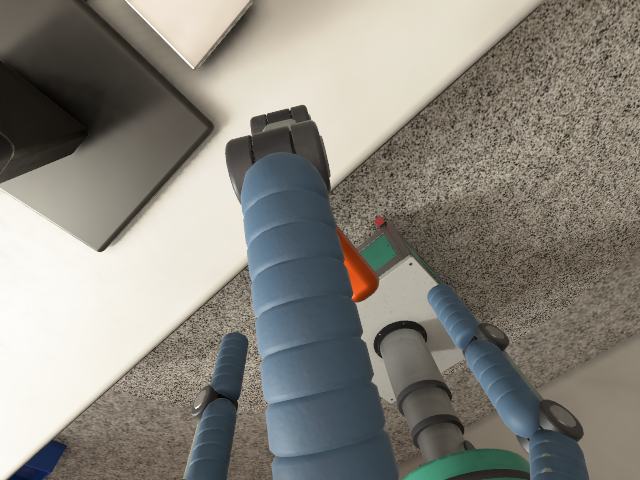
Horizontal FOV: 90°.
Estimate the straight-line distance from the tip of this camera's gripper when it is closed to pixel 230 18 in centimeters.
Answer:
28.5

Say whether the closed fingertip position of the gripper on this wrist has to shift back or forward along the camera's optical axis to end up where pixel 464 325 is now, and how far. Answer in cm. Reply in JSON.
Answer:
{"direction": "back", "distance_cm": 1.8}

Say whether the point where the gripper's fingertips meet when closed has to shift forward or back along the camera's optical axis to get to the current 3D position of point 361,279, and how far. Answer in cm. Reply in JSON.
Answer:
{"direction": "forward", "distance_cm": 2.9}

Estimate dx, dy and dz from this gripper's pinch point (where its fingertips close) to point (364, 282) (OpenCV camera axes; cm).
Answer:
(2.6, 1.2, 2.8)

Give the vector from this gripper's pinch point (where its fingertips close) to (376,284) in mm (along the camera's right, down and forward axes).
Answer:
(34, 13, 30)

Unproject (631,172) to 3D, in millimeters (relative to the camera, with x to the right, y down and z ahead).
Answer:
(1246, -270, 1288)

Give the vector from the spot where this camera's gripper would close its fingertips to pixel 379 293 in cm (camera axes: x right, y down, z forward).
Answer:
(19.4, 16.1, 88.5)

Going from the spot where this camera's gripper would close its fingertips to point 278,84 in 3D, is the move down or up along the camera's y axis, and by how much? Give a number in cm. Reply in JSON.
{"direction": "up", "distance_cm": 19.2}

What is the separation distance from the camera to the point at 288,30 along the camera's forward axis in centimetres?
34.2

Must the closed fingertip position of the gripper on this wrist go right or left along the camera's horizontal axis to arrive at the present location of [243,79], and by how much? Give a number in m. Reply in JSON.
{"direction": "left", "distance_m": 0.088}

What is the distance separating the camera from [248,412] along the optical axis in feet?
5.875

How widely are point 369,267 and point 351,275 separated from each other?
15 millimetres

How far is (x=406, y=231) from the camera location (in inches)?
52.25

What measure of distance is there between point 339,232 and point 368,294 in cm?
4.4

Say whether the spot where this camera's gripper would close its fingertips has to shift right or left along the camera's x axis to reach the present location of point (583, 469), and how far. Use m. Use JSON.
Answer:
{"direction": "right", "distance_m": 0.081}

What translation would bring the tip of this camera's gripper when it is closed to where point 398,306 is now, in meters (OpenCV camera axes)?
(0.265, 0.211, 0.919)

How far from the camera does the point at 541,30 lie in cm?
102.1

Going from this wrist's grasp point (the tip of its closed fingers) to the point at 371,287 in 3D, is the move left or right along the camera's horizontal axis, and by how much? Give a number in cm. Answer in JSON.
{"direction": "right", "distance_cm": 3.1}

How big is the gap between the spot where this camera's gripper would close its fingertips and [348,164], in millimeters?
270
